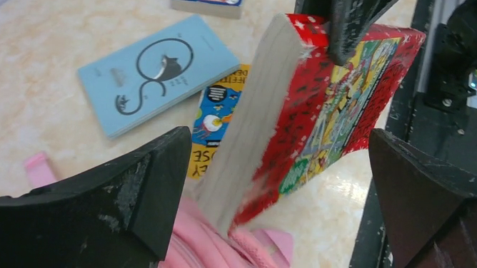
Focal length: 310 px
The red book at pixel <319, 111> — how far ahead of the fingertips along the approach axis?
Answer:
27 millimeters
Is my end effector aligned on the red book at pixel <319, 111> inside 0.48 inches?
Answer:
Nope
